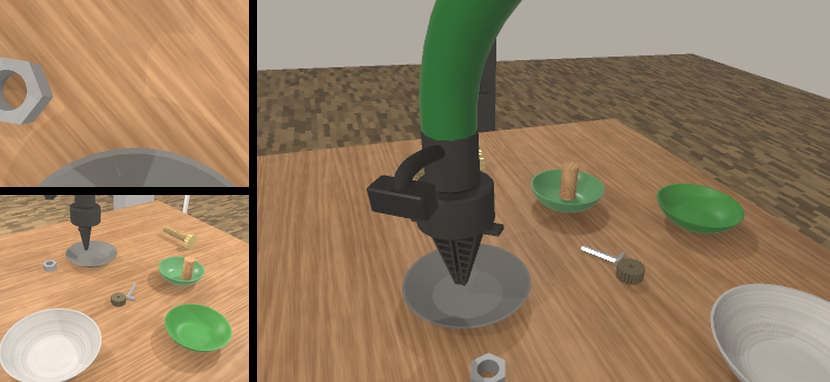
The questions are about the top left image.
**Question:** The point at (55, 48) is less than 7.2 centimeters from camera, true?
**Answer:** No

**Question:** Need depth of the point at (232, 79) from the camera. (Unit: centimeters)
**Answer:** Roughly 16.6 centimeters

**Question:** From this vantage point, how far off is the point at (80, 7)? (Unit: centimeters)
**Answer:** Roughly 17.4 centimeters

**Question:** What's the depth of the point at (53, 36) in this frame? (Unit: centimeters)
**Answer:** Roughly 17.6 centimeters

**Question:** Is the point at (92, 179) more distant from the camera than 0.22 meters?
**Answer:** No

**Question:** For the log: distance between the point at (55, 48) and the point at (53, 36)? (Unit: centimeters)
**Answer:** Roughly 0.7 centimeters

